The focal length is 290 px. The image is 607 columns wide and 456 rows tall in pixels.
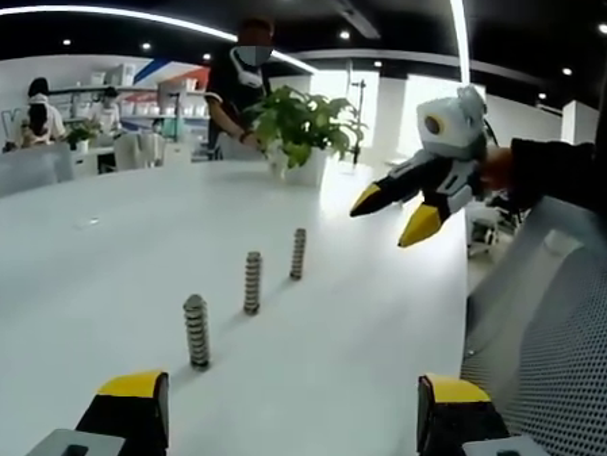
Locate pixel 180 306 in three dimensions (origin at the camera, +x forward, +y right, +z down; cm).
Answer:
(25.0, -11.8, 7.4)

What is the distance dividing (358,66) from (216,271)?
5397 millimetres

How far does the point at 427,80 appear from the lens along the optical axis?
13.174 ft

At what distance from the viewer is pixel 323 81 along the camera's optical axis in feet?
16.523

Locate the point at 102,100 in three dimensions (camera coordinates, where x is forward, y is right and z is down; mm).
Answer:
(3238, -3031, -1982)

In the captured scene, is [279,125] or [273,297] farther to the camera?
[279,125]

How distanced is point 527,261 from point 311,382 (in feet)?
0.866

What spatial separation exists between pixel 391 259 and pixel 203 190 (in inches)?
21.79

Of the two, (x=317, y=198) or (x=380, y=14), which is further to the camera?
(x=380, y=14)

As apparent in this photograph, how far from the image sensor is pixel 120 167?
2387 mm

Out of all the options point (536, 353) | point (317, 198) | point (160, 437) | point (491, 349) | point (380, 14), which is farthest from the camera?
point (380, 14)

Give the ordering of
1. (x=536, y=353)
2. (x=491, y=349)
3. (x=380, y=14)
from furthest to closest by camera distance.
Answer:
(x=380, y=14) → (x=491, y=349) → (x=536, y=353)

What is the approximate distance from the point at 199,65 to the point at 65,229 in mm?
4682

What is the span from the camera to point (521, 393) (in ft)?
0.459

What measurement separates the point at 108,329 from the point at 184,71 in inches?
192.89

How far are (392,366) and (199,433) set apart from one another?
0.509 ft

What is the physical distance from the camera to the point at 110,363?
0.531 feet

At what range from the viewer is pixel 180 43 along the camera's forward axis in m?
3.645

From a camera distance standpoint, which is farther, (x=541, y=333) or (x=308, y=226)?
(x=308, y=226)

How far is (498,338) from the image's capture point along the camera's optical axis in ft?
0.720

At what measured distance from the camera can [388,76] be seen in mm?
4401

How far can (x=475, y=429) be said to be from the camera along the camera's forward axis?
0.060 metres

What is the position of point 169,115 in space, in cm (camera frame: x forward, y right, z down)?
(363.4, -193.9, -166.2)
